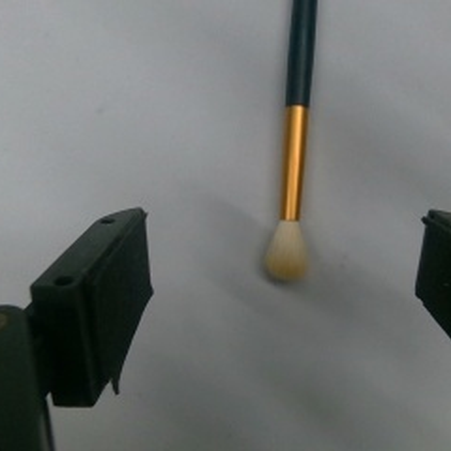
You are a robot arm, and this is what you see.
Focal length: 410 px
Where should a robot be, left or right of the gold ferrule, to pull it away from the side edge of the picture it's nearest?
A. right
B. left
B. left
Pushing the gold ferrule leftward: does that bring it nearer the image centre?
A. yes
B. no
A. yes
